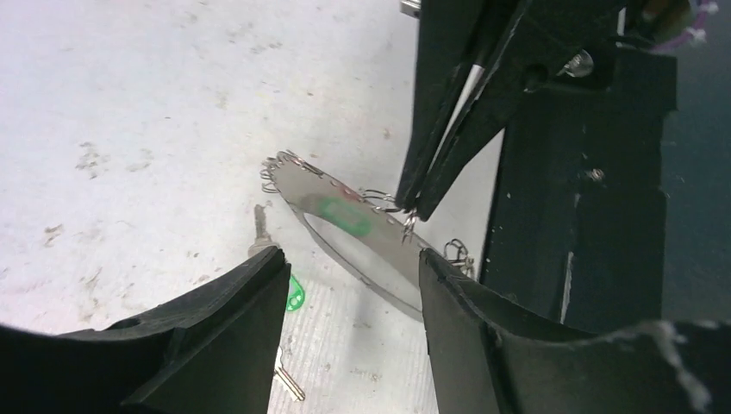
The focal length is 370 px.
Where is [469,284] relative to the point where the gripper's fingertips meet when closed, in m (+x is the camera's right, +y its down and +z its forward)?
(0.034, 0.003, -0.047)

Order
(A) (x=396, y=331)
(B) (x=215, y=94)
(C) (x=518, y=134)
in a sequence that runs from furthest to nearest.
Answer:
(B) (x=215, y=94) → (C) (x=518, y=134) → (A) (x=396, y=331)

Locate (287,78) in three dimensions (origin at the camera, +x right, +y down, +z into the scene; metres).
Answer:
(-0.071, -0.124, 0.346)

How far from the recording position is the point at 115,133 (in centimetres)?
33.6

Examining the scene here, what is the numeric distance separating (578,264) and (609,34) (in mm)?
223

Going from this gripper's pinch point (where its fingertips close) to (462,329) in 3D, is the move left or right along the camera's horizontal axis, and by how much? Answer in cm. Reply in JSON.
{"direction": "right", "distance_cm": 2.6}

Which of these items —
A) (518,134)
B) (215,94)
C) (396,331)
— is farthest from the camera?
(215,94)

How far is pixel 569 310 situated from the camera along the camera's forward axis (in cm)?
28.1

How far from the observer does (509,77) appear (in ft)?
0.390

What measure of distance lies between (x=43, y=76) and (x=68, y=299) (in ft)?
0.730

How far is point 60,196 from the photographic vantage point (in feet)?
1.052

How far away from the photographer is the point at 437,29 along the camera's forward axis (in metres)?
0.118

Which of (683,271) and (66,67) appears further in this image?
(66,67)

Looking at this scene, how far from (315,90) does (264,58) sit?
0.208ft

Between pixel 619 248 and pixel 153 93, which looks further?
pixel 153 93

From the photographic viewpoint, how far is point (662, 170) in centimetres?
30.9

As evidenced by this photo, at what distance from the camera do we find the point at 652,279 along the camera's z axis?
285 mm

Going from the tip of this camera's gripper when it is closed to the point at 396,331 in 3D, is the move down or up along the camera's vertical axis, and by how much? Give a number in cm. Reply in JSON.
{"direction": "down", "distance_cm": 7.4}

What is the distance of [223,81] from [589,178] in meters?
0.335

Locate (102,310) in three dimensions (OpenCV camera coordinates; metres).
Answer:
(-0.207, 0.078, 0.293)

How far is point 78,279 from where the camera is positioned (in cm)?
30.0

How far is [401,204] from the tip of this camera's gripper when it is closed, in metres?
0.036

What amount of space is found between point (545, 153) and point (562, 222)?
0.202ft

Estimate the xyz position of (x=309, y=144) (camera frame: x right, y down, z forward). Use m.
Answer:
(-0.048, -0.059, 0.326)

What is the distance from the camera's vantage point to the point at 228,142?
330 millimetres

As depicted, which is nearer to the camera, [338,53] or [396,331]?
[396,331]

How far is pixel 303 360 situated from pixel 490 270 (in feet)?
0.520
